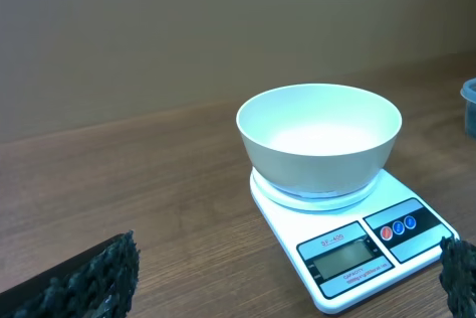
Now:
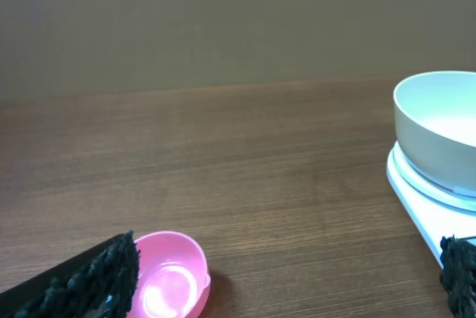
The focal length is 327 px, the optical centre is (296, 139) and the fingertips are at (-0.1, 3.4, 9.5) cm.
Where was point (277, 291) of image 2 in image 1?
out of view
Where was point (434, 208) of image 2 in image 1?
[289, 215]
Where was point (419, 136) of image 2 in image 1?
[262, 154]
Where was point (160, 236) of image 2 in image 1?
out of view
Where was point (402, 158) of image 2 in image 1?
[258, 174]
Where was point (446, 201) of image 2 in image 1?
[298, 207]
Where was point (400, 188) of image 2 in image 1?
[260, 203]
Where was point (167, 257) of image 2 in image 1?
out of view
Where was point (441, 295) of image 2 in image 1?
[299, 297]
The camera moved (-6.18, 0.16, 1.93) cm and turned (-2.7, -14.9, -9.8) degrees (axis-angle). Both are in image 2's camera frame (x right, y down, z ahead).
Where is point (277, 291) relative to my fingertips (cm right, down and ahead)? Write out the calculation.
In image 1: out of view, so can't triangulate
Depth by eye ≈ 25.6 cm
Right of the camera = (x − centre x) × depth / focal length = (277 − 296) × 25.6 / 327 = -1.5 cm
Down from the camera = (y − centre y) × depth / focal length = (291 − 139) × 25.6 / 327 = 11.9 cm
From the fingertips = (right, down, depth) − fingertips = (-1.5, 11.9, 25.6) − (-0.1, 3.4, 9.5) = (-1.4, 8.5, 16.1) cm
Would the fingertips close on that exact spot? no
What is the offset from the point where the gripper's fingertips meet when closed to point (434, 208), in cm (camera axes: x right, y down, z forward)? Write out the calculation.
In image 1: (289, 215)
Lens distortion: small
Corrected for the turn = (289, 215) rotated by (2.7, 14.9, 9.8) degrees = (363, 206)
Shift in x = 363 − 434 = -71 px
Pixels from centre = 363 − 296 = 67 px
Depth = (focal length × move right − pixels from centre × move ahead) / shift = (327 × (-6.18) − 67 × 1.93) / (-71) = (-2020.86 − 129.31) / (-71) = -2150.17 / (-71) = 30.3 cm
Right of the camera = (x − centre x) × depth / focal length = (434 − 296) × 30.3 / 327 = 12.8 cm
Down from the camera = (y − centre y) × depth / focal length = (208 − 139) × 30.3 / 327 = 6.4 cm
From the fingertips = (right, down, depth) − fingertips = (12.8, 6.4, 30.3) − (-0.1, 3.4, 9.5) = (12.9, 3.0, 20.8) cm
Would the fingertips close on that exact spot? no
